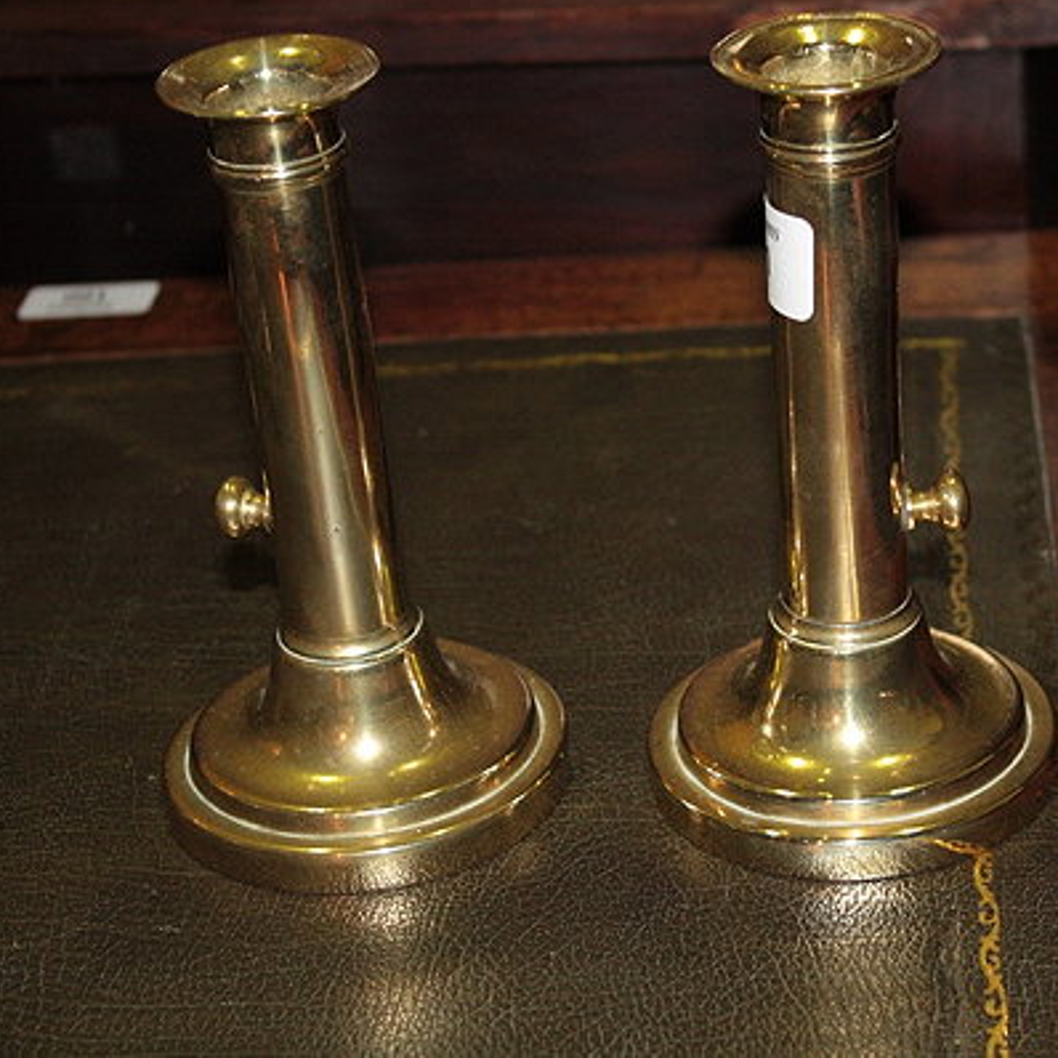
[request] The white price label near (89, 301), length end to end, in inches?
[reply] 1.8 inches
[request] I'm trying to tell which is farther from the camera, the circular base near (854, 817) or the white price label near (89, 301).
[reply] the white price label
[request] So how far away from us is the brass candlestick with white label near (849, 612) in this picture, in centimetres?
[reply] 90.5 centimetres
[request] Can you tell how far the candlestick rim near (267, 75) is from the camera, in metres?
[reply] 0.886 metres
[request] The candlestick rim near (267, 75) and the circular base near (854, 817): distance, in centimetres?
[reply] 22.6 centimetres
